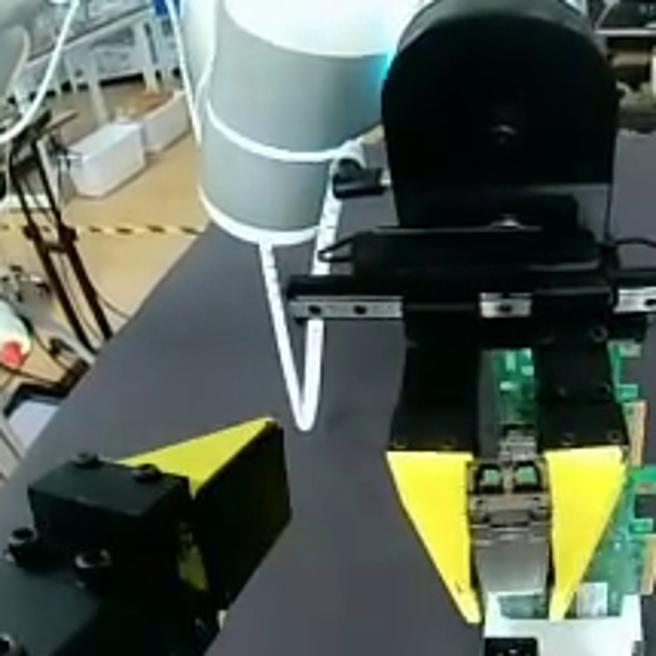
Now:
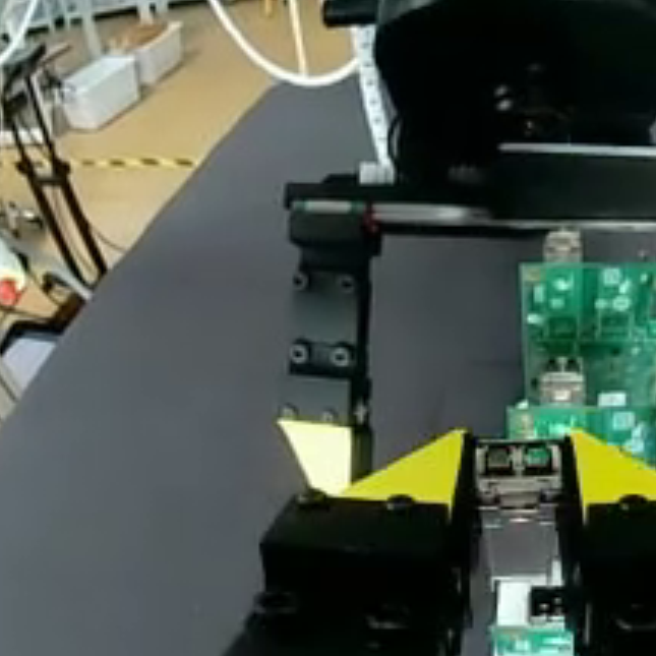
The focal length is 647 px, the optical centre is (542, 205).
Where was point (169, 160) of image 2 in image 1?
[174, 227]
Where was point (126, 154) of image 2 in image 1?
[132, 221]
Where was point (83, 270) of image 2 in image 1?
[89, 335]
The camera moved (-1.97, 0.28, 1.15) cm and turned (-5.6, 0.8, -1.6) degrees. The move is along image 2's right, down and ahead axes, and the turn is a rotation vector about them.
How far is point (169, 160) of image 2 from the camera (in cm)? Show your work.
Same point in image 1: (174, 227)
Lens distortion: too large to triangulate
Depth by eye: about 227.0 cm
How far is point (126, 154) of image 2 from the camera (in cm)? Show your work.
Same point in image 1: (132, 221)
Lens distortion: too large to triangulate
Depth by eye: about 235.7 cm
